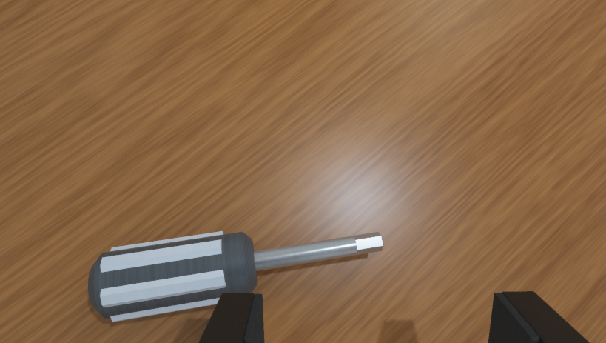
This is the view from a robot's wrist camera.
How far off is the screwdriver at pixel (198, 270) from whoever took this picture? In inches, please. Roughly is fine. ~5 inches
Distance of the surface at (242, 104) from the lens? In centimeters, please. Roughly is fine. ~17 centimeters
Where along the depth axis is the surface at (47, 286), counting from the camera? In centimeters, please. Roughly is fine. ~15 centimeters
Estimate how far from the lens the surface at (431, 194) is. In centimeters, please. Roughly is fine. ~17 centimeters
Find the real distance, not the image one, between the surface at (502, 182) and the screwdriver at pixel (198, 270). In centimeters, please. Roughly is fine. ~13 centimeters
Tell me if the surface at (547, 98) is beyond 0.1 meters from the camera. yes
